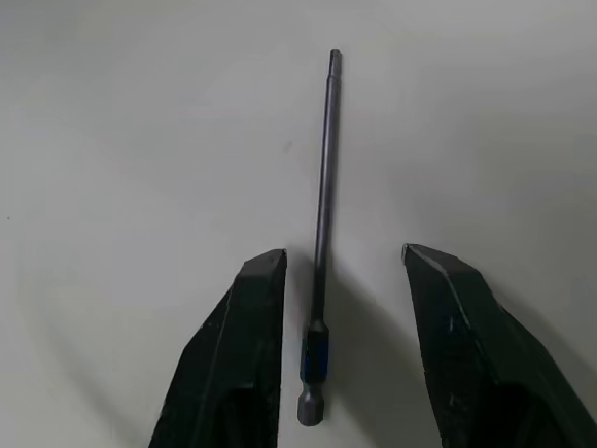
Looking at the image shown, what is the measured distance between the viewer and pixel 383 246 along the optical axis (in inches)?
4.15

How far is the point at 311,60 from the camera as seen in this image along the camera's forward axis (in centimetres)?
11.3

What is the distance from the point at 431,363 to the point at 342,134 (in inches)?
2.47

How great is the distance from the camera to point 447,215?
10.3 cm

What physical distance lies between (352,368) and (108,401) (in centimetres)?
7.1

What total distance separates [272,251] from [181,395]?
0.036 meters

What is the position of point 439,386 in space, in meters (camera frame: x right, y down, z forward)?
(0.026, 0.030, 0.074)

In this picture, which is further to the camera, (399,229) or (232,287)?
(399,229)

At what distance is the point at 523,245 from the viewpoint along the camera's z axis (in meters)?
0.099

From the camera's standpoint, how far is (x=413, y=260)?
0.291ft

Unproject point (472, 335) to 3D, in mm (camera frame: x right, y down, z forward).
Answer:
(28, 18, 64)

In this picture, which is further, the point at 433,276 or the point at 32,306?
the point at 32,306

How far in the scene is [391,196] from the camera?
10.6 centimetres

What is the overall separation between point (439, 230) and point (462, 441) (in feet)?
0.169

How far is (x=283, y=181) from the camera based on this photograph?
113mm

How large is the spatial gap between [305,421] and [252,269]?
0.046m

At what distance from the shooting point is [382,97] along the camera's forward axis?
108 mm

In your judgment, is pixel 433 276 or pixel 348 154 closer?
pixel 433 276

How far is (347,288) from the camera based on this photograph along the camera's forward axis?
106 mm

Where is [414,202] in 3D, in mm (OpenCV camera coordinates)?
(31, -6, 105)
